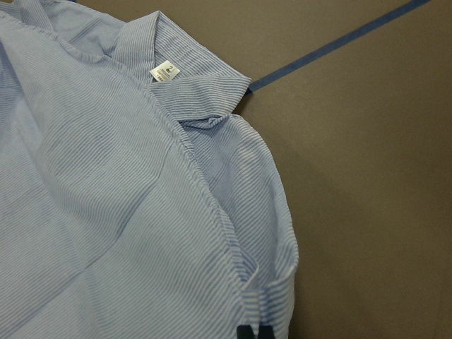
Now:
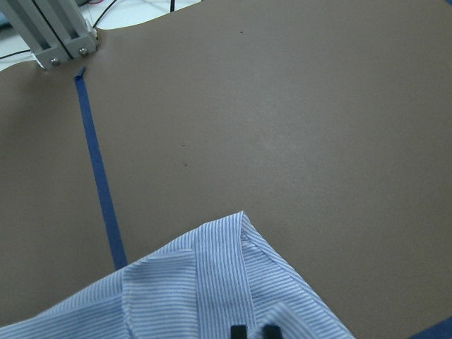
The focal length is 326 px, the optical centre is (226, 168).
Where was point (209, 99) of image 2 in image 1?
out of view
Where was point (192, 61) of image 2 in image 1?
out of view
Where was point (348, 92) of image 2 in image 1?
out of view
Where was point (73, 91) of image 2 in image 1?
out of view
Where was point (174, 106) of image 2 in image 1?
out of view
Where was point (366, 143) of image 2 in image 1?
out of view
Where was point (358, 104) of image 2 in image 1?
out of view
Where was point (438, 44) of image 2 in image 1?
out of view
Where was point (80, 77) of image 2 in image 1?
out of view
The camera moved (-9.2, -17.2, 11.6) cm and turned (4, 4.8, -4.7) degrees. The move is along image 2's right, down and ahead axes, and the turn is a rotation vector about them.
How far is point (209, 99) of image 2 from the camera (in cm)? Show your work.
Match in image 1: out of view, so can't triangulate
Estimated depth ≈ 31.8 cm
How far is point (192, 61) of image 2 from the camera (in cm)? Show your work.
Match in image 1: out of view, so can't triangulate
Estimated depth ≈ 34.8 cm
